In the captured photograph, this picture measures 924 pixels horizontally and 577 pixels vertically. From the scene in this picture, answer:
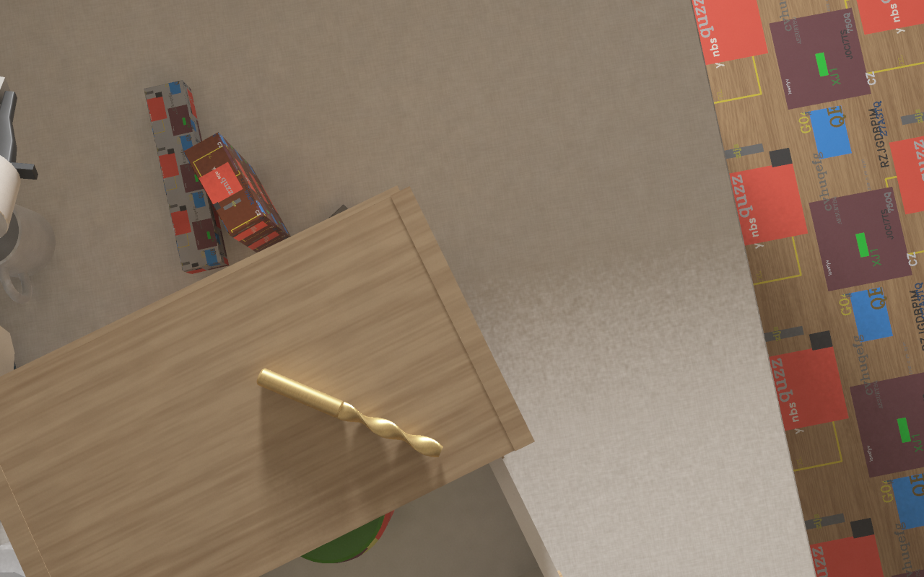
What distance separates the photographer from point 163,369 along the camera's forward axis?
62.5 centimetres

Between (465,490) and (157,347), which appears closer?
(157,347)

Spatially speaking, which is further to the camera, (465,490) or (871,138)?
(871,138)

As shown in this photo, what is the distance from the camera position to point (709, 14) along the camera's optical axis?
86.04 inches

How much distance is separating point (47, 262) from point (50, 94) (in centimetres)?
19.3

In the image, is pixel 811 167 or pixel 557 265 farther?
pixel 811 167

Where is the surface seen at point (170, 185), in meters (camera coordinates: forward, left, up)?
(1.265, 0.318, 0.112)

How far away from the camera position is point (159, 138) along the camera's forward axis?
1269 mm

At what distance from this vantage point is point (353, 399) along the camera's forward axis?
0.624 metres

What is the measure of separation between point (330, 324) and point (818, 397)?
1.676 meters

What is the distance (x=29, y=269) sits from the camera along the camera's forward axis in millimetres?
1270

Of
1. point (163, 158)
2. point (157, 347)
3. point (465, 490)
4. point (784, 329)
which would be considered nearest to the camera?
point (157, 347)

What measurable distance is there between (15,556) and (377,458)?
778 mm

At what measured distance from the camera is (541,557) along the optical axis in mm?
653

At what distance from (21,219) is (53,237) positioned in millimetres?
92

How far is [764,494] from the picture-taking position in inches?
50.41

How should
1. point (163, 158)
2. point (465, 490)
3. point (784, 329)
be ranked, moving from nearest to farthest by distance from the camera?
point (465, 490), point (163, 158), point (784, 329)

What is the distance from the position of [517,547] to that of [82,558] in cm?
27.1

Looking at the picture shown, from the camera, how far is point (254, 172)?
130.1 centimetres

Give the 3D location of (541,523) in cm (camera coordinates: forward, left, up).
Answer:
(127.7, -8.7, -26.0)

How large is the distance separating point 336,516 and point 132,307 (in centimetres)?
74.7

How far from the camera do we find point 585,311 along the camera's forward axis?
129.7cm

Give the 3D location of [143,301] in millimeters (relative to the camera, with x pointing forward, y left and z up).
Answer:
(1296, 357, -15)
